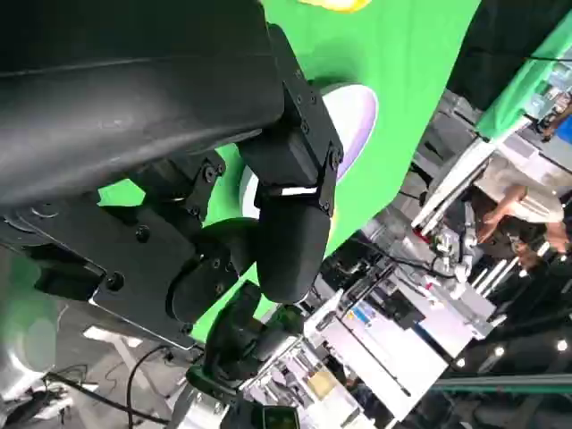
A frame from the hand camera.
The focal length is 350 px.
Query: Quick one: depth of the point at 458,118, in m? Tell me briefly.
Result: The point at 458,118 is at a depth of 1.037 meters.
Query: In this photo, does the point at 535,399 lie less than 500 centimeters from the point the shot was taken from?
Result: yes
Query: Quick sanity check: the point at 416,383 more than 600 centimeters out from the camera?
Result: no
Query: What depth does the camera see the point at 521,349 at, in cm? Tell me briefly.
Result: The range from the camera to the point at 521,349 is 419.6 centimeters.
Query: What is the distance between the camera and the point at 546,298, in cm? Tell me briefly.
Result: The distance between the lens and the point at 546,298 is 421.4 centimeters.
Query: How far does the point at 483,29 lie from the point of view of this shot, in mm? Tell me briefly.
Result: The point at 483,29 lies at roughly 808 millimeters from the camera.
